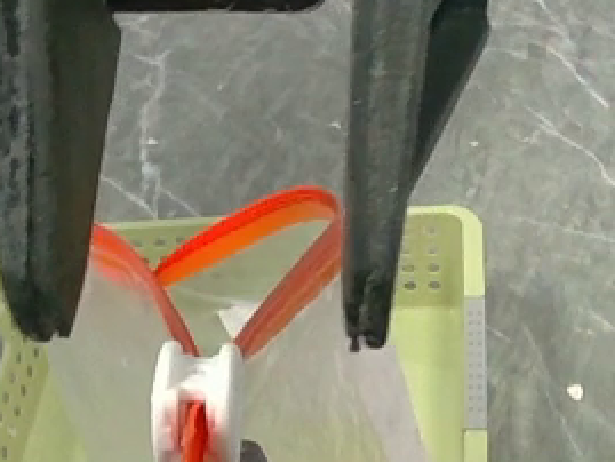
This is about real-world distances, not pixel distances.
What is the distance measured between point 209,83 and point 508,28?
0.803 ft

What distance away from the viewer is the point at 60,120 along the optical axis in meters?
0.107

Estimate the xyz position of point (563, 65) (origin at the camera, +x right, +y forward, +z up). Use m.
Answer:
(0.192, 0.704, 0.123)

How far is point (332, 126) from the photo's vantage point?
2.295 ft

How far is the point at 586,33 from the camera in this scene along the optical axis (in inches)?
28.55

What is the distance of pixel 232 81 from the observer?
29.93 inches

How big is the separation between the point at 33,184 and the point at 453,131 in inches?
23.28

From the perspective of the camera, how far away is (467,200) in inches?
24.64

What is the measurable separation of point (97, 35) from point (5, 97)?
0.101 ft

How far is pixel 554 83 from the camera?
692mm

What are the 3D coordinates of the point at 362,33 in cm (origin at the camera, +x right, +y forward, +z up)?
(0.6, 10.5, 2.2)

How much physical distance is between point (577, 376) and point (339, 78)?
326 mm

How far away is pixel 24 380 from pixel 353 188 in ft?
1.605

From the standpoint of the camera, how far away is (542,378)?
20.46 inches

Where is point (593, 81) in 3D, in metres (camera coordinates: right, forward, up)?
(0.209, 0.686, 0.108)

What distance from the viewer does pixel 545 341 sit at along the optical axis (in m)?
0.537

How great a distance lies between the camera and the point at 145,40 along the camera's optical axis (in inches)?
32.31
